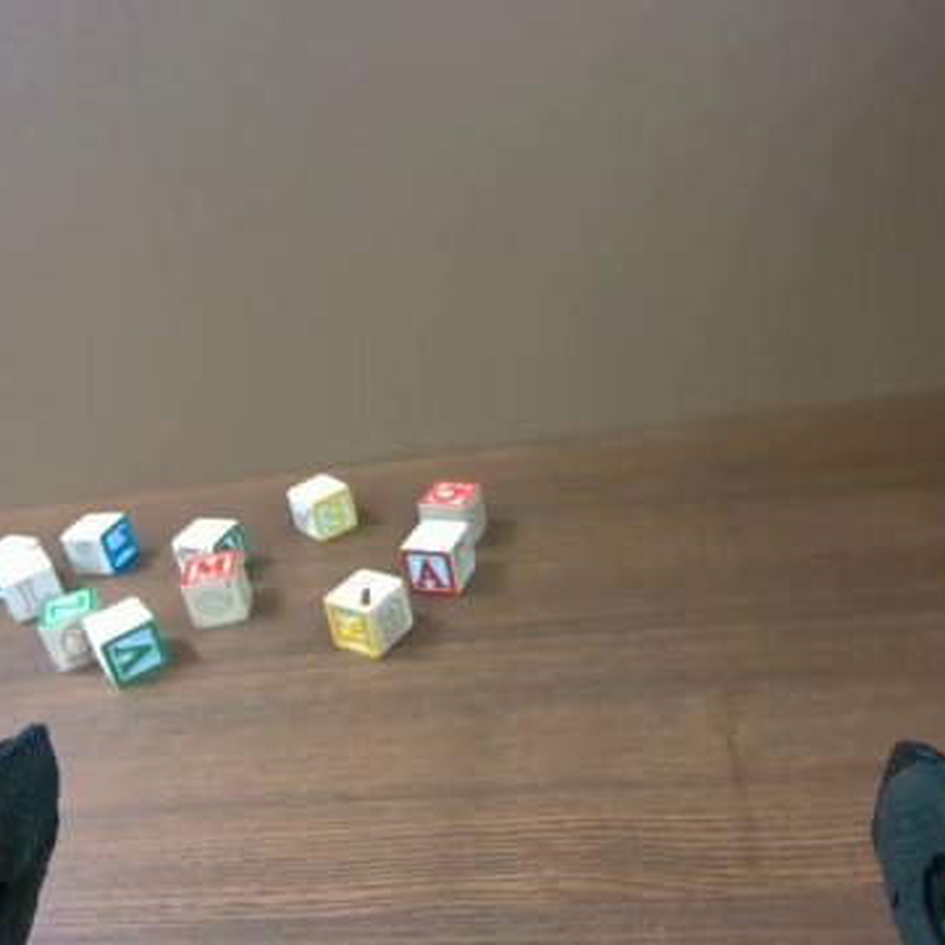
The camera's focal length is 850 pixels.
remaining stroke from the gripper tips to the green-faced cube near (124, 639) (cm) ... 28.6
required lateral move for the green-faced cube near (124, 639) ... left
